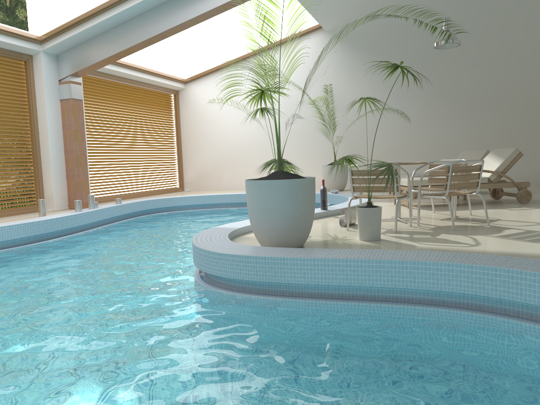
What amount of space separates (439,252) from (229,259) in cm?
163

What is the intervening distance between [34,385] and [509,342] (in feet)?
8.35

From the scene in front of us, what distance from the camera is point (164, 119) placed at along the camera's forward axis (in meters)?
13.7

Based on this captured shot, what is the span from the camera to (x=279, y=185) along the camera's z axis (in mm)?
4063

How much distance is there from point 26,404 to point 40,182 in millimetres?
7820

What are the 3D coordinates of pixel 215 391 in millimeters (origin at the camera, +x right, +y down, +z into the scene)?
(-258, 890, 2207)

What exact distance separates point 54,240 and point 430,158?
879 cm

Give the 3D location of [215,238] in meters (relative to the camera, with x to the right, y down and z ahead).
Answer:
(-0.53, 0.35, 4.59)

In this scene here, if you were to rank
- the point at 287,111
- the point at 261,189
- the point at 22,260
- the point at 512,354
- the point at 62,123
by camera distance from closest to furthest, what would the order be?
the point at 512,354 < the point at 261,189 < the point at 22,260 < the point at 62,123 < the point at 287,111

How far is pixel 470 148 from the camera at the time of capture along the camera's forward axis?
11.4 m

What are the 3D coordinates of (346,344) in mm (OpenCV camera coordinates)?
(443, 817, 2698)

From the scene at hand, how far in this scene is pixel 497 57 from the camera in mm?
11001

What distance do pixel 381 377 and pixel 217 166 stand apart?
466 inches

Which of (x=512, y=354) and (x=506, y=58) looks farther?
(x=506, y=58)

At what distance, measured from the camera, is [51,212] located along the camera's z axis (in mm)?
8898

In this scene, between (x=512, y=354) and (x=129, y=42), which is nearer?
(x=512, y=354)

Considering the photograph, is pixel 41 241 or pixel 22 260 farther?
pixel 41 241

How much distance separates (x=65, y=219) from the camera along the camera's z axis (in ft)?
24.3

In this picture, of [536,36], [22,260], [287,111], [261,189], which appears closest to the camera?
[261,189]

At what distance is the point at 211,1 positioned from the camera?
7992 mm

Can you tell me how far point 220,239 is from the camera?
4.52m

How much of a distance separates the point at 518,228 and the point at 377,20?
27.7 ft

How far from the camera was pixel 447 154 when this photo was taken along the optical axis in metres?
11.6
